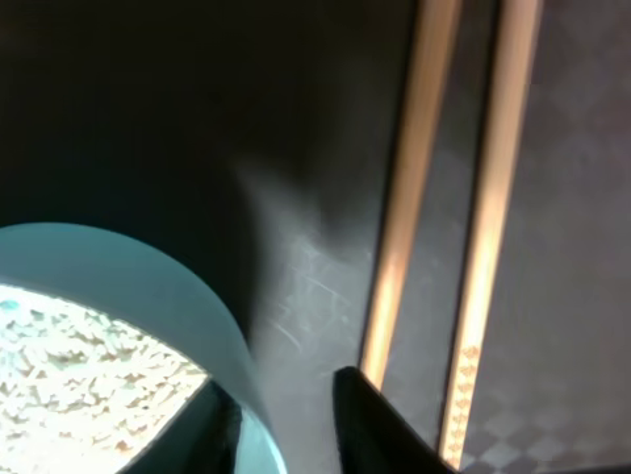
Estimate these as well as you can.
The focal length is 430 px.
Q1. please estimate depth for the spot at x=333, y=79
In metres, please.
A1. 0.102 m, roughly.

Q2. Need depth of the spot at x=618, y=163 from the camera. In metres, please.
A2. About 0.119 m from the camera.

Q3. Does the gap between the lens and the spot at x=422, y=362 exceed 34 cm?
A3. no

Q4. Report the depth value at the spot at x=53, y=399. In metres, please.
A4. Approximately 0.116 m.

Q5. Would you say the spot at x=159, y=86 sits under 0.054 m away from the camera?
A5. no

